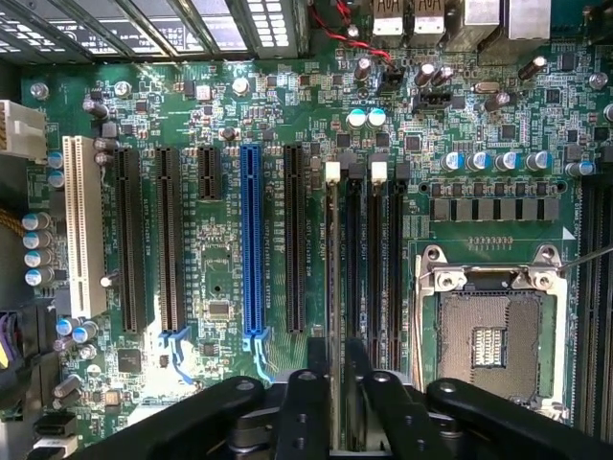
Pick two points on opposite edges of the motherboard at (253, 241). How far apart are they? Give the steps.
Actual span ≈ 26.8 cm
Opposite edges: (34, 252), (580, 227)
Span in pixels = √((580 - 34)² + (252 - 227)²) = 547 px
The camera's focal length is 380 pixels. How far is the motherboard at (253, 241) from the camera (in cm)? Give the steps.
Depth = focal length · actual span / span in pixels = 380 · 26.8 / 547 = 18.6 cm
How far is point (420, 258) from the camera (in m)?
0.184
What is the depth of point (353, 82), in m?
0.181
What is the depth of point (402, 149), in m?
0.182
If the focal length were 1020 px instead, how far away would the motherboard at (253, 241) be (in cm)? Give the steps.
Depth = focal length · actual span / span in pixels = 1020 · 26.8 / 547 = 50.0 cm
